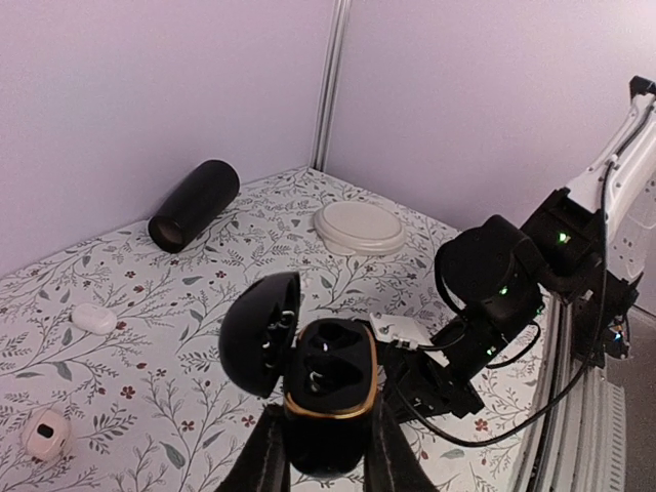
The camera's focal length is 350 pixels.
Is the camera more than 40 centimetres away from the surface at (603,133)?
yes
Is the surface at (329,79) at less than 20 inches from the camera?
no
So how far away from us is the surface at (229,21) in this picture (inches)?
~22.2 inches
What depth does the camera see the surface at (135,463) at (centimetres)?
~24.7 centimetres
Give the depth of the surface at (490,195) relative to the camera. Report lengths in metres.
~0.745 metres
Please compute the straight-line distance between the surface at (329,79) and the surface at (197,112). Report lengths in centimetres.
~40.8 centimetres
